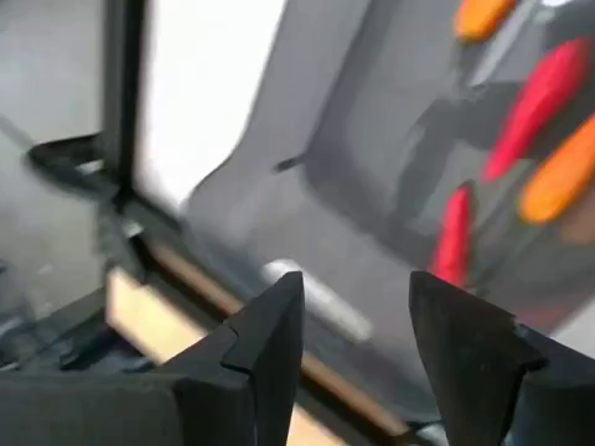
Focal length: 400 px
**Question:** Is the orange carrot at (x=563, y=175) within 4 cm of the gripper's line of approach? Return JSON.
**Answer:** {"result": false}

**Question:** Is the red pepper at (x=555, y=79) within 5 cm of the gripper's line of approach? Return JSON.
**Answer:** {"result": false}

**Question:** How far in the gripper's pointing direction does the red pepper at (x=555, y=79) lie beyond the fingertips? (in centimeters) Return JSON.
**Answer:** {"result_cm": 6.7}

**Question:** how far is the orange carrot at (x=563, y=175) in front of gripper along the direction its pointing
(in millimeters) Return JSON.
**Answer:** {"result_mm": 62}

